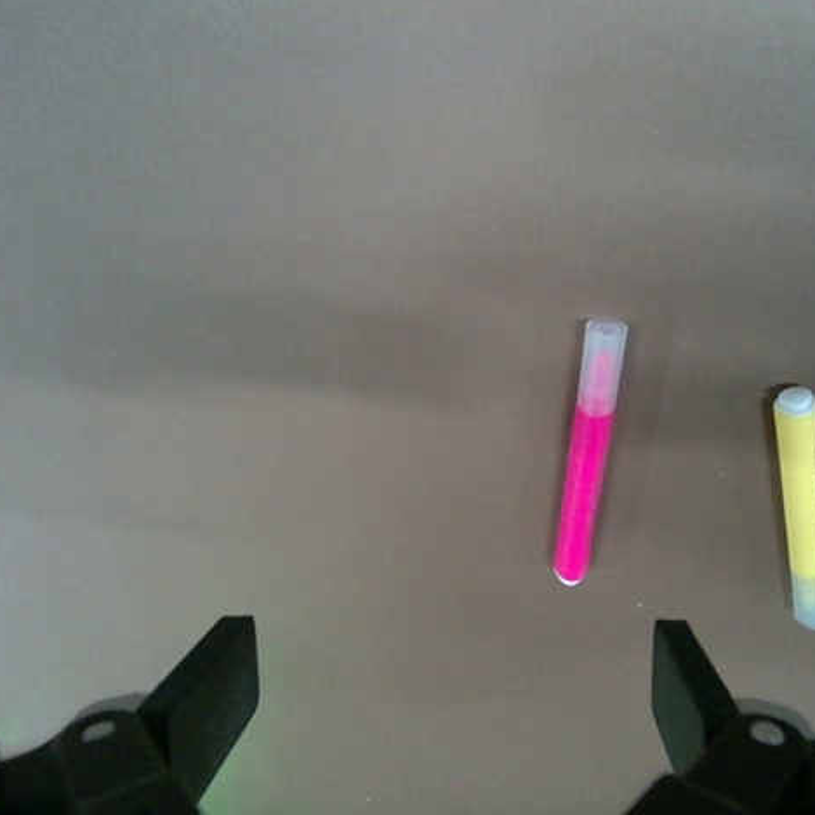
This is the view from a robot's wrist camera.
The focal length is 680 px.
In this image, is the pink marker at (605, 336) less than 20 cm from the tips of the fingers?
Answer: Yes.
